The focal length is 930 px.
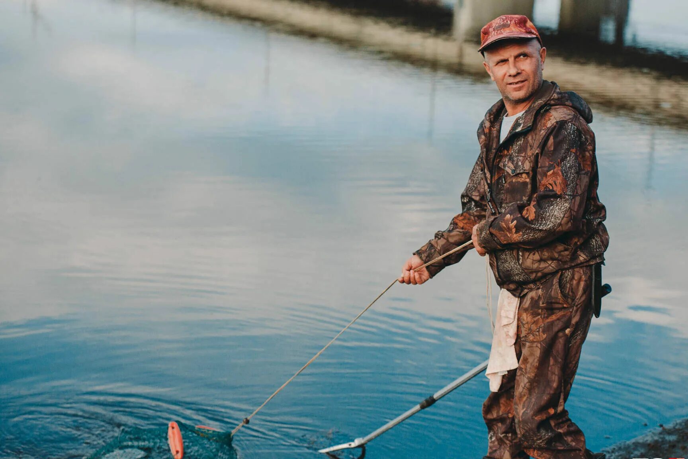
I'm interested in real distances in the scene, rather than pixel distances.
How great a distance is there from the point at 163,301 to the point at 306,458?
2203 mm

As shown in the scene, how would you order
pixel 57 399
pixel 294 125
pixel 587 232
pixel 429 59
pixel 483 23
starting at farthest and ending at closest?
pixel 483 23 > pixel 429 59 > pixel 294 125 > pixel 57 399 > pixel 587 232

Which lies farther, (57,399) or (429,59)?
(429,59)

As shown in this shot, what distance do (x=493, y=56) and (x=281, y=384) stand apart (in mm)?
2380

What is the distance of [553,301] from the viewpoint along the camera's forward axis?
3.14 m

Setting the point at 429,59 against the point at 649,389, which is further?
the point at 429,59

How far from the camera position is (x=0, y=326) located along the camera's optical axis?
559 centimetres

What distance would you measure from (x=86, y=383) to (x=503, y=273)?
258cm

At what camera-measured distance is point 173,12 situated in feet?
69.1

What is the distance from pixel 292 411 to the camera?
461cm

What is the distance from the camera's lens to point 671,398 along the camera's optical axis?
15.7 feet

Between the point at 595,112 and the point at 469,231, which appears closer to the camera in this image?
the point at 469,231

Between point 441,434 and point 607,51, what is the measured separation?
61.5ft

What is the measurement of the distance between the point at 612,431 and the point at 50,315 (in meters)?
3.40

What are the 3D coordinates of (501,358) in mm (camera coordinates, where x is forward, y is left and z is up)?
(3279, -554, -456)

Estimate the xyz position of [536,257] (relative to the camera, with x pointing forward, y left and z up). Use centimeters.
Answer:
(316, -65, -10)

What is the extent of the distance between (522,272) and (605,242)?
0.29 metres

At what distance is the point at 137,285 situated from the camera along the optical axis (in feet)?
20.7

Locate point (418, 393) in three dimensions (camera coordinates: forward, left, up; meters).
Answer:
(4.79, -0.38, -0.85)

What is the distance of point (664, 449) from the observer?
4.12 m

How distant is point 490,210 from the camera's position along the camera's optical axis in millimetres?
3375

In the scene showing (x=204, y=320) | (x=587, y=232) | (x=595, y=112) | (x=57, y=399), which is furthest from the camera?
(x=595, y=112)

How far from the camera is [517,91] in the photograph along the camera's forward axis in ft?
10.4
